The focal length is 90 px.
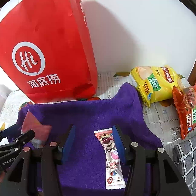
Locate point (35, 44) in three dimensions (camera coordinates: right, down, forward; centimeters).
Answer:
(-10.2, -9.0, 10.8)

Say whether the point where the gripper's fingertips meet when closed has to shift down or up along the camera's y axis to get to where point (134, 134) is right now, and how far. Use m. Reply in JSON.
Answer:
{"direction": "down", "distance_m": 0.024}

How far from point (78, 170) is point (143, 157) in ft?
0.477

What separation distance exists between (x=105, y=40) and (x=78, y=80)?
0.473 ft

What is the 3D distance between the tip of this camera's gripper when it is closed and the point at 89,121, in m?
0.075

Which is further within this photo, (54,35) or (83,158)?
(83,158)

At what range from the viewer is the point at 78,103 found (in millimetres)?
201

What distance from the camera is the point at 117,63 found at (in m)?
0.283

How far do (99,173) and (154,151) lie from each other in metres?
0.122

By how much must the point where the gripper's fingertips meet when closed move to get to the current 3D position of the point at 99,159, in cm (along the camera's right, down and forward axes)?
(0.8, 7.4, 2.4)

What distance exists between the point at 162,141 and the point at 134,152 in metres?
0.151

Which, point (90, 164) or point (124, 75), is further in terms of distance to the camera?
point (124, 75)

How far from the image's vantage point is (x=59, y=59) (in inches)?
5.56

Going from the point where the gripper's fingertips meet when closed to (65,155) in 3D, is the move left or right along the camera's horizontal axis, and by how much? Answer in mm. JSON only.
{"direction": "left", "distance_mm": 24}

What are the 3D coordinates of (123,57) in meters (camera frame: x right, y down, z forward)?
(0.080, -0.126, 0.265)

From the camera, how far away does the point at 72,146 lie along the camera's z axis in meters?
0.171

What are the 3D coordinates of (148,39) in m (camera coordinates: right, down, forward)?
(0.153, -0.174, 0.205)

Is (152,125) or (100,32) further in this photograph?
(100,32)

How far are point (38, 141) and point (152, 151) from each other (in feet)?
0.689

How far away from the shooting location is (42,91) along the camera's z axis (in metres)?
0.214

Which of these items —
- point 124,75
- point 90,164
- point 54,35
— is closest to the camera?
point 54,35

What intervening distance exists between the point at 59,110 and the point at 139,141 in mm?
184

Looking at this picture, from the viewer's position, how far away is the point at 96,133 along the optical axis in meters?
0.176

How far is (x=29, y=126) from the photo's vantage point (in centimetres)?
15.7

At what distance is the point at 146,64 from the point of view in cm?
27.4

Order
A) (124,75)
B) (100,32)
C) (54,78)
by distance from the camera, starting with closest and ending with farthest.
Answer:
(54,78) < (100,32) < (124,75)

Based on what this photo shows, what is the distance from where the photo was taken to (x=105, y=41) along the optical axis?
8.91 inches
